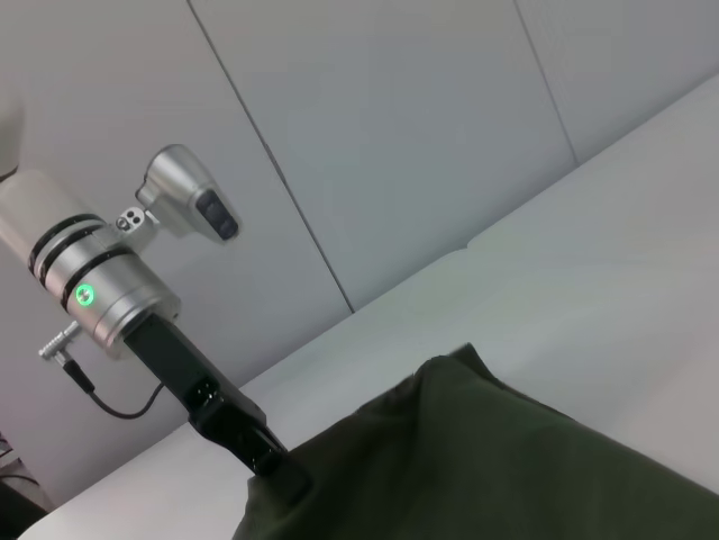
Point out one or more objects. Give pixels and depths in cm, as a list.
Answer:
- grey panelled wall [394, 135]: 85.0 cm

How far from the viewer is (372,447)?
45.7cm

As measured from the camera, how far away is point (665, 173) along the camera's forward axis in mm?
759

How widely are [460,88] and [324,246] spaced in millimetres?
273

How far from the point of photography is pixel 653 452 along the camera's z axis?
374mm

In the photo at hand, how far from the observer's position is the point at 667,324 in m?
0.482

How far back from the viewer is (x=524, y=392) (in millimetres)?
490

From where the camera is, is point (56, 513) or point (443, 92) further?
point (443, 92)

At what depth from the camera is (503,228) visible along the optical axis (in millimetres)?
851

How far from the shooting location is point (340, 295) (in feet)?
2.753

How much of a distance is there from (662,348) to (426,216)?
0.450m

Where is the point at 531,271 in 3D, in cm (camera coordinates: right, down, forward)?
(16.7, -0.1, 68.8)

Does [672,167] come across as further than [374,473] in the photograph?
Yes

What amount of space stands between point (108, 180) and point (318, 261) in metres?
0.251

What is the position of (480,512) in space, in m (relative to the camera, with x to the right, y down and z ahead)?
(0.064, 0.134, 0.383)

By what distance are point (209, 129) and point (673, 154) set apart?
53.7 centimetres

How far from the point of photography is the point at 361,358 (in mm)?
693

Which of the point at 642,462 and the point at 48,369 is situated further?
the point at 48,369
